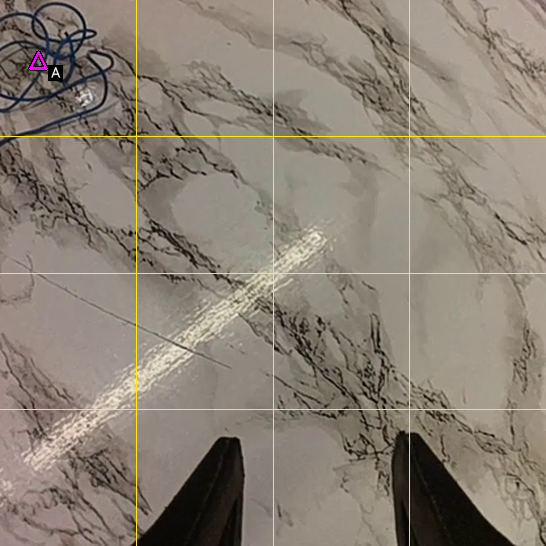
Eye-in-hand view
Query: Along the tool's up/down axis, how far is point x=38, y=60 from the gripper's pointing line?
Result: Point x=38, y=60 is 80 mm up.
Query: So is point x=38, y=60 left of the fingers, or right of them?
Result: For point x=38, y=60, it's left.
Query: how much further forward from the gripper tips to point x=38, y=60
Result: 193 mm from the fingertips.
